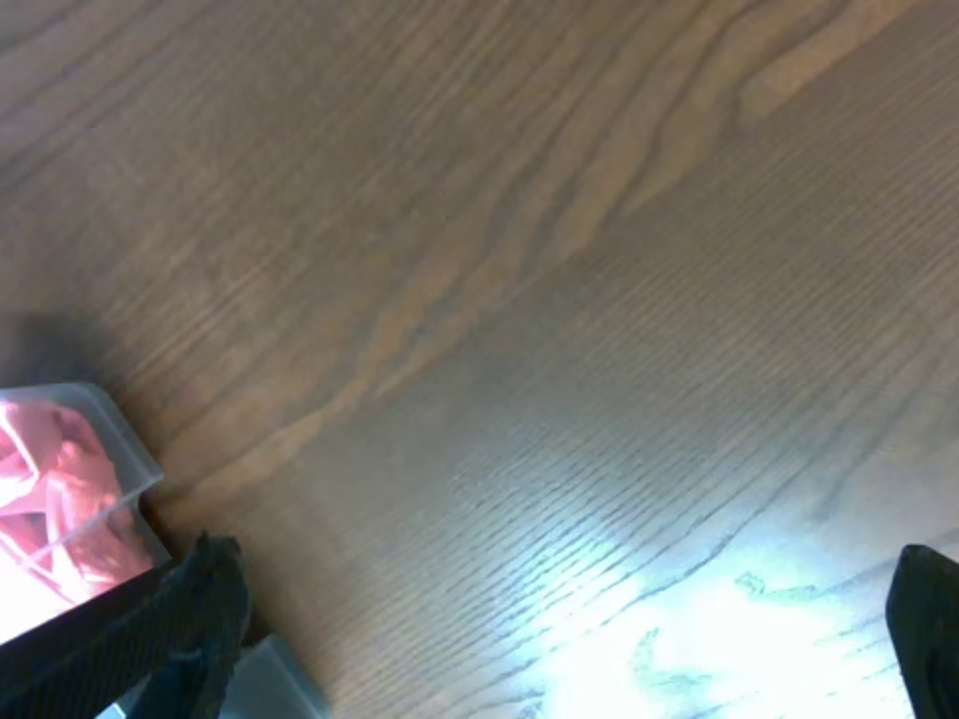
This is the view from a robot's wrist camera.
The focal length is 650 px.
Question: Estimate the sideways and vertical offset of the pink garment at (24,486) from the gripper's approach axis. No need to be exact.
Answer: 9 in to the left; 4 in down

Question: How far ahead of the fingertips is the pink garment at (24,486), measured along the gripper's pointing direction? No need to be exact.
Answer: Approx. 6 in

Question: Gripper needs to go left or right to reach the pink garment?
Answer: Left

